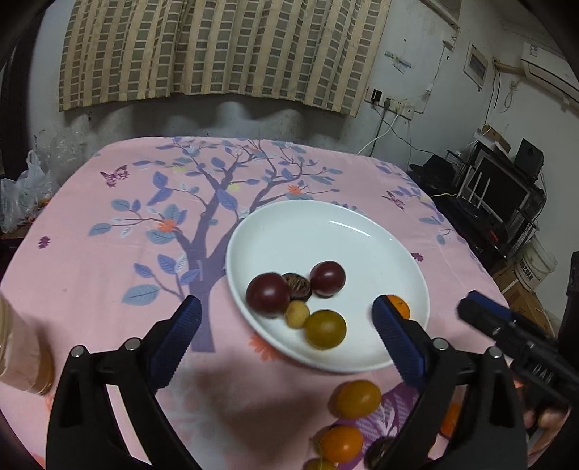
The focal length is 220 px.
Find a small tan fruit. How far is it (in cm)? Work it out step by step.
Pixel: (297, 315)
Opposite edges: (290, 328), (303, 301)
Apparent size = √((303 - 290)² + (328 - 301)²) = 30 px
Real size ≈ 2.8 cm
Distance from the camera = focal length × real size / apparent size = 220 × 2.8 / 30 = 20.5 cm
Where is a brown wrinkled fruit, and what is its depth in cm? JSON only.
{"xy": [299, 286], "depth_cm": 22.3}
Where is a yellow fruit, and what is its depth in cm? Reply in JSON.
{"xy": [325, 328], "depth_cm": 17.7}
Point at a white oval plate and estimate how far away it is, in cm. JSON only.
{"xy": [347, 235], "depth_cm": 33.1}
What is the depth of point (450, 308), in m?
0.265
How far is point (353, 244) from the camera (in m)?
0.324
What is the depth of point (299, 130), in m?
0.974
